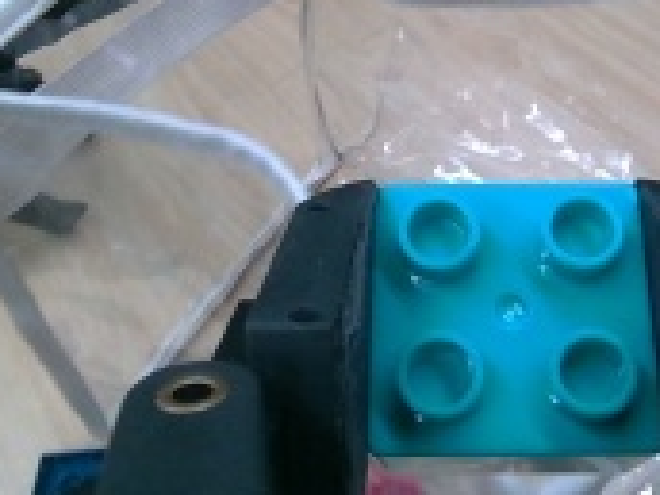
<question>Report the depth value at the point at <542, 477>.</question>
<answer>15.0 cm</answer>
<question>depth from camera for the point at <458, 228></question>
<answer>10.8 cm</answer>
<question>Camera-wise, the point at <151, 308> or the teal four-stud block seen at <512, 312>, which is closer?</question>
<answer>The teal four-stud block seen at <512, 312></answer>
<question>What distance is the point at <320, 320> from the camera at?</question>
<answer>7.5 cm</answer>
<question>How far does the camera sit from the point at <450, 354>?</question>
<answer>9.6 cm</answer>
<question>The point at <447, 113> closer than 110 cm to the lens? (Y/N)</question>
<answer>Y</answer>
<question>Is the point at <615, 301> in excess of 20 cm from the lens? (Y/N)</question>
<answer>N</answer>
